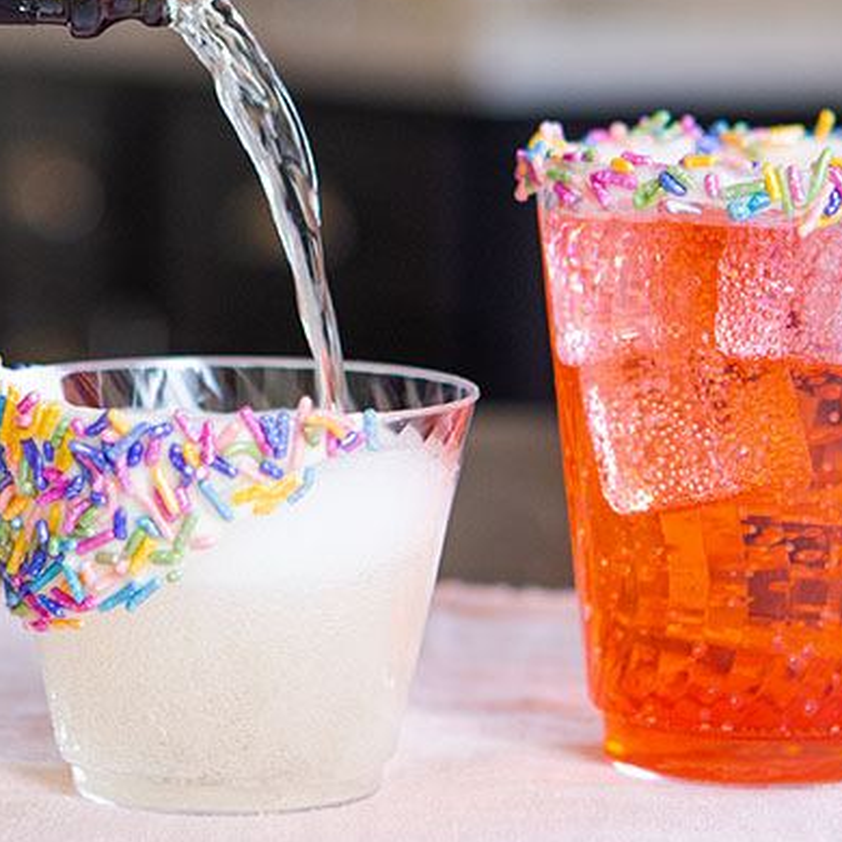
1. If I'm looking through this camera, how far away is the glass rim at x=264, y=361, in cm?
~63.8 cm
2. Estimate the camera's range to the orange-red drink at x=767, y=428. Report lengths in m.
~0.590 m
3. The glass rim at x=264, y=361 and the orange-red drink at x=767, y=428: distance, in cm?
~9.8 cm
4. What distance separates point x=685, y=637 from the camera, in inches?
~23.7 in
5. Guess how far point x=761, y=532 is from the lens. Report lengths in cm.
~59.4 cm
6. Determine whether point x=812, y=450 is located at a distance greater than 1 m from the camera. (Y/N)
N
